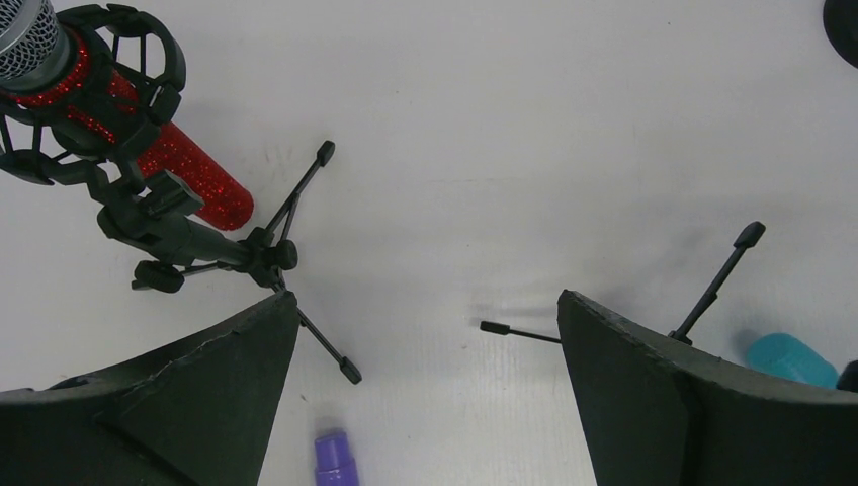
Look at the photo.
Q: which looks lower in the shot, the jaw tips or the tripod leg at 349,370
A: the tripod leg at 349,370
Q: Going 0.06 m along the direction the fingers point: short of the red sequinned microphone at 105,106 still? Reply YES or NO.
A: YES
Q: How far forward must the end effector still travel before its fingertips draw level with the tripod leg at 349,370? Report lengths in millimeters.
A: 64 mm
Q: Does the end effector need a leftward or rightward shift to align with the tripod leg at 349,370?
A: left
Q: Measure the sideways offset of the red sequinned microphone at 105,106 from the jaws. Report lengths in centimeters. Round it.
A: 15 cm to the left
